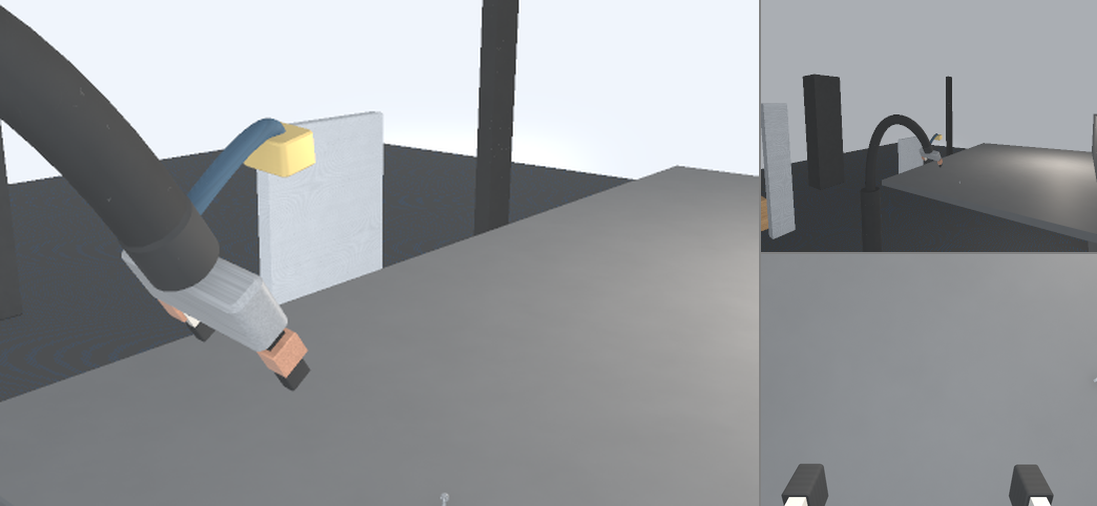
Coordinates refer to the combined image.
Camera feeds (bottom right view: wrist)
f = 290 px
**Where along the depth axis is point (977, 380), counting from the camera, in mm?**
Around 226 millimetres.

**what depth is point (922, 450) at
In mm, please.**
Around 219 millimetres.

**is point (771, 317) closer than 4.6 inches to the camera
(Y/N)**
N.

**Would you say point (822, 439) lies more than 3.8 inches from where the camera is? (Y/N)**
Y.

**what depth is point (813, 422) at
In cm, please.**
Around 23.1 centimetres.

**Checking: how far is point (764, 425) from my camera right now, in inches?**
Around 9.2 inches.

